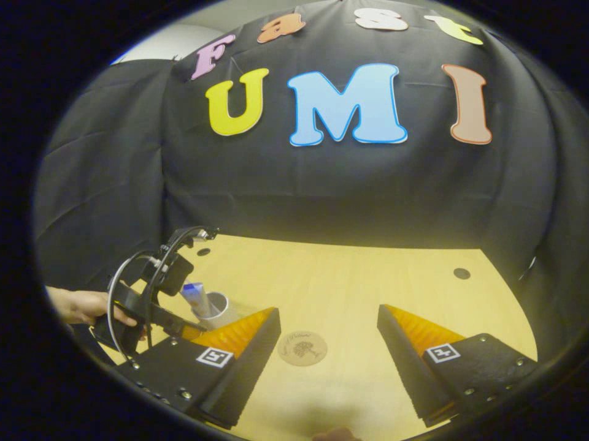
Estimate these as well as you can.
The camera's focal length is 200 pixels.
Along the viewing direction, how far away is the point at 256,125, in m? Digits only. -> 0.636
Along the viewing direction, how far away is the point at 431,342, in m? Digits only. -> 0.069
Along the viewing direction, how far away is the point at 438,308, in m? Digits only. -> 0.312
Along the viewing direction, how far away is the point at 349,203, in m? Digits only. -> 0.600
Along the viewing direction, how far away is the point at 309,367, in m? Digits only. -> 0.256
